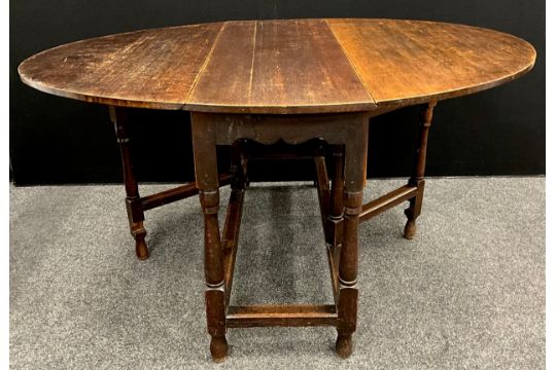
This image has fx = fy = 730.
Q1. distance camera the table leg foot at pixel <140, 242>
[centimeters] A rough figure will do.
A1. Around 256 cm.

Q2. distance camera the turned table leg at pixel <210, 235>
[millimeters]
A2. Its depth is about 1952 mm.

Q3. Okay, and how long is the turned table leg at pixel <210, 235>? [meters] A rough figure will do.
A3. Around 0.64 m, longest side.

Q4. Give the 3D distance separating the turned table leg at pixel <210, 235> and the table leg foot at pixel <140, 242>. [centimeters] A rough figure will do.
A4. The distance is about 69 cm.

